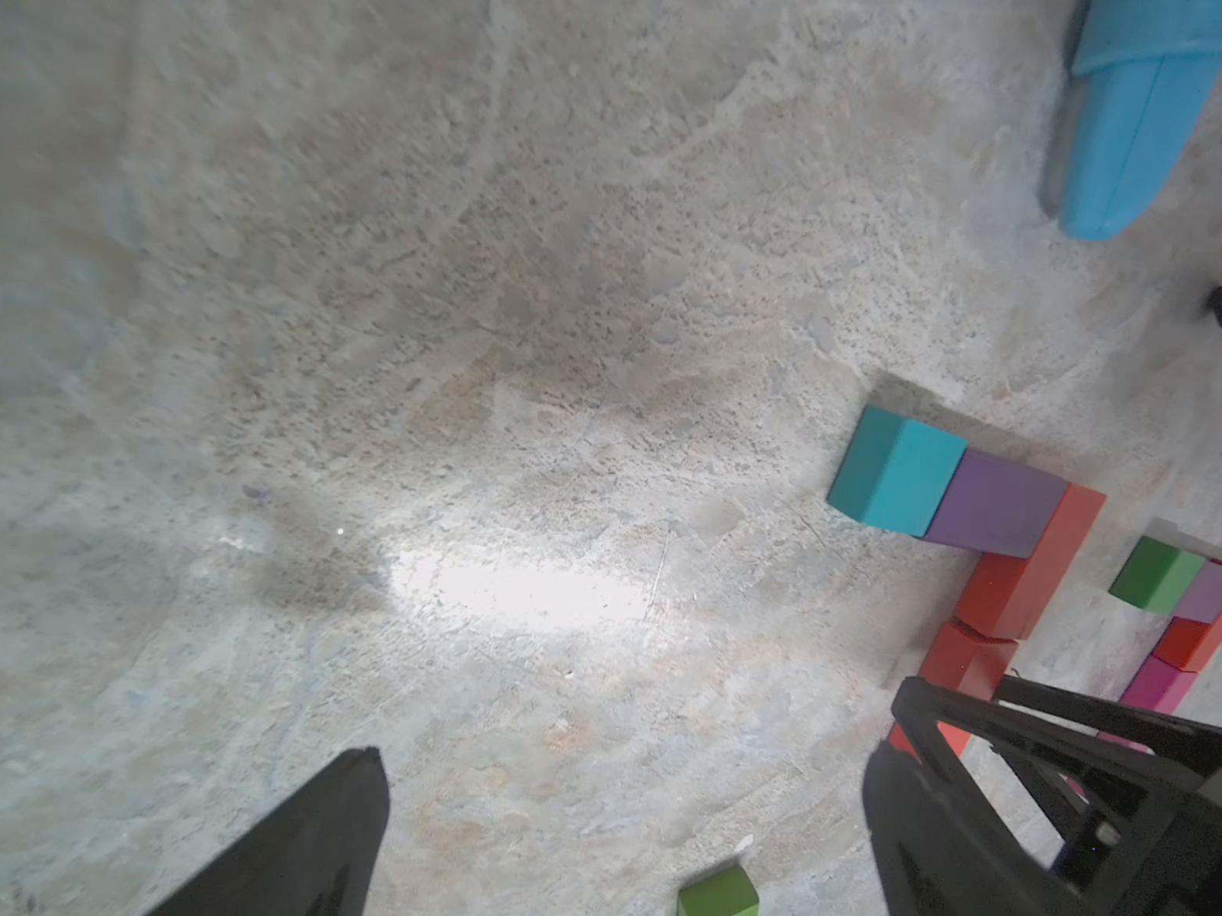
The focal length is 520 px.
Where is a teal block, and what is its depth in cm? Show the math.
Position in the image: (897, 477)
Opposite edges: (845, 453), (943, 494)
Size in the image = √((943 - 845)² + (494 - 453)²) = 106 px
Actual size ≈ 3.1 cm
Distance = focal length · actual size / size in the image = 520 · 3.1 / 106 = 15.2 cm
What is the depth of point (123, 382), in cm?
8.6
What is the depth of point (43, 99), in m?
0.072
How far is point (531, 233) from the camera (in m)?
0.101
